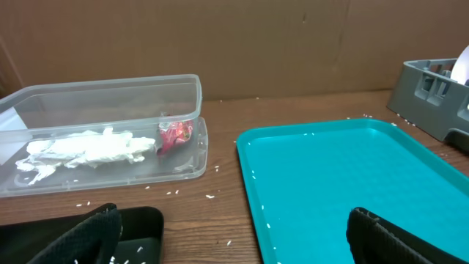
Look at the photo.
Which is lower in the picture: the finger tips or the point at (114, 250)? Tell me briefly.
In the picture, the point at (114, 250) appears lower than the finger tips.
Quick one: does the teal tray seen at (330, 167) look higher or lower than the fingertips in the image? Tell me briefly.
The teal tray seen at (330, 167) is higher in the image.
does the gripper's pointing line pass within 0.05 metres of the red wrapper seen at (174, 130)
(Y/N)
N.
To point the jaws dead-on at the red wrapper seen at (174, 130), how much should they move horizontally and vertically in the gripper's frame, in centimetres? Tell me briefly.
The gripper should go 8.1 centimetres left and 6.6 centimetres down.
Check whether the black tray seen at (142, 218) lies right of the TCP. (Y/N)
N.
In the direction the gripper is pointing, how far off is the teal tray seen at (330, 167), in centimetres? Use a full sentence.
Looking down the gripper's axis, the fingertips are behind the teal tray seen at (330, 167) by 24.1 centimetres.
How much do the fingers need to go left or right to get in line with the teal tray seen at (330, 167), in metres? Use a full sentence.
In the left-right direction, the teal tray seen at (330, 167) is displaced from the claw by 0.150 metres right.
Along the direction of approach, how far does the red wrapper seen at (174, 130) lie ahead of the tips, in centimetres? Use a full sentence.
The forward offset of the red wrapper seen at (174, 130) from the gripper's fingertips along the approach axis is 21.8 centimetres.
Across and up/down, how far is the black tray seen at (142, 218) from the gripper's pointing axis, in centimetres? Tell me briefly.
It's 10.1 centimetres left and 12.6 centimetres down.
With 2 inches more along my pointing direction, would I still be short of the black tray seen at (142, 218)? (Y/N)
Y.
